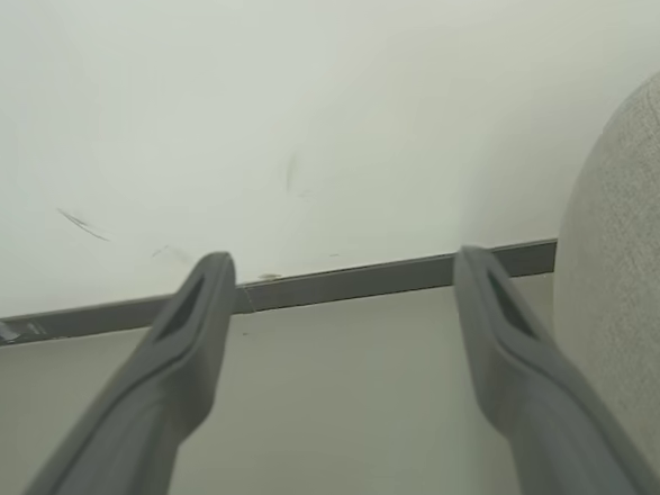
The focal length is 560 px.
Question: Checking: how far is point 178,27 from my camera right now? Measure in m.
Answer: 0.485 meters.

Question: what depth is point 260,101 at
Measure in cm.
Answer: 52.6 centimeters.

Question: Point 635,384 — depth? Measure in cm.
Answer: 21.9 centimeters.

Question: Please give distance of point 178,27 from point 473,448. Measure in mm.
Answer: 456 millimeters.

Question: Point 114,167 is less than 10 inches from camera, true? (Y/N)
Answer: N.

